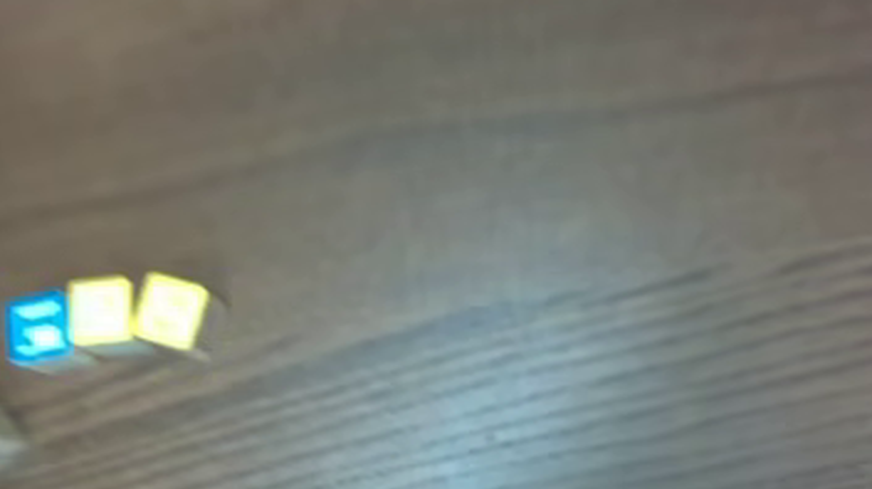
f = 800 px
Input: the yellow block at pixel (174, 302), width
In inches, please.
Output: 1.2 in
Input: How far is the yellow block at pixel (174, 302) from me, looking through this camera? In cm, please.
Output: 36.8 cm
